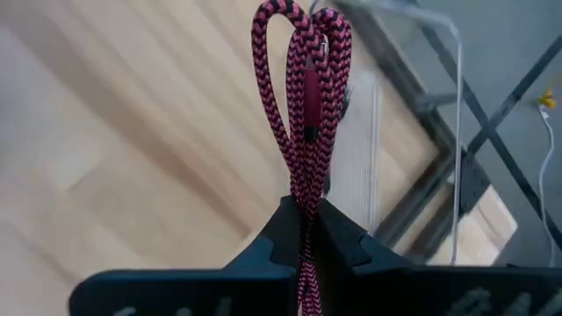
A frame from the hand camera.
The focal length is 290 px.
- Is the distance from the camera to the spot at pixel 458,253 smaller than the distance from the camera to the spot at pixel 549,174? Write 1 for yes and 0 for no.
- 1
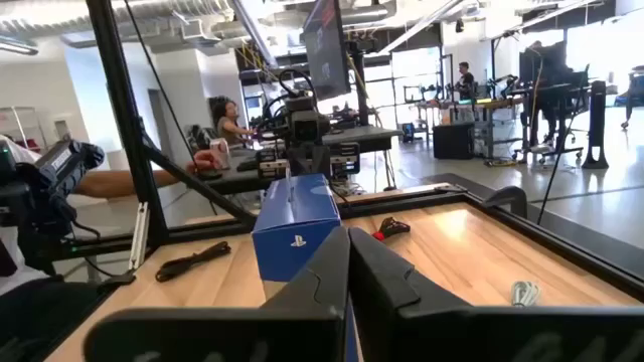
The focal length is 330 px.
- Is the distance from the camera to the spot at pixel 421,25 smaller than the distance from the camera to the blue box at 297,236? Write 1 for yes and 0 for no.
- 0
